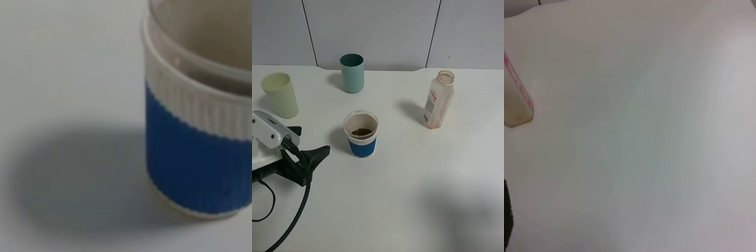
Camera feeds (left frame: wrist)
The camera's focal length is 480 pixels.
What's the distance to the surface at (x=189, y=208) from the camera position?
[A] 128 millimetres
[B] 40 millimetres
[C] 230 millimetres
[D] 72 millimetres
[C] 230 millimetres
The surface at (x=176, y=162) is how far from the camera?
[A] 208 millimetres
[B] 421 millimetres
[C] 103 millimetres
[A] 208 millimetres
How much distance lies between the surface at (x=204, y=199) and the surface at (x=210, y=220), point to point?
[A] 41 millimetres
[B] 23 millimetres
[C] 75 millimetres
[B] 23 millimetres
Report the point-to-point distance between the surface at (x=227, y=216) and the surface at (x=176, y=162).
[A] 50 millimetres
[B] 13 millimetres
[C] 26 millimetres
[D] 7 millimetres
[A] 50 millimetres
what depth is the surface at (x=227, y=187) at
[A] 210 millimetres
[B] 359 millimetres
[A] 210 millimetres
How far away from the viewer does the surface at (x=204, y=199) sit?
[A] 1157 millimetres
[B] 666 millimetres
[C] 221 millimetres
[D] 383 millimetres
[C] 221 millimetres
